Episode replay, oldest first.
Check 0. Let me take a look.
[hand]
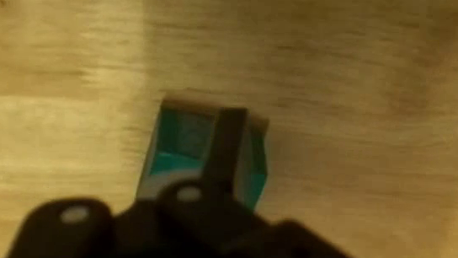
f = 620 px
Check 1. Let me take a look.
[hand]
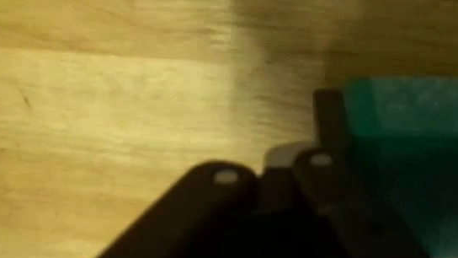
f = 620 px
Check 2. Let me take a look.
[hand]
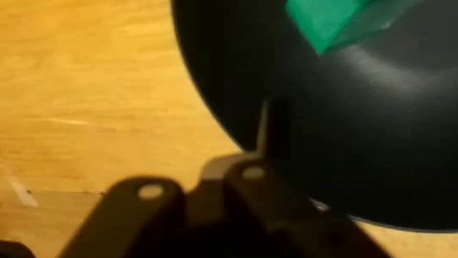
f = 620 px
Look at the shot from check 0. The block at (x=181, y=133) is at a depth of 20.7 cm.
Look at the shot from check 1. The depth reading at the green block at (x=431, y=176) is 14.0 cm.
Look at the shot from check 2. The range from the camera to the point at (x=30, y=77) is 42.7 cm.
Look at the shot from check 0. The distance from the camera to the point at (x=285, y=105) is 21.7 cm.
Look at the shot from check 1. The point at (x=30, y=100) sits 20.5 cm from the camera.
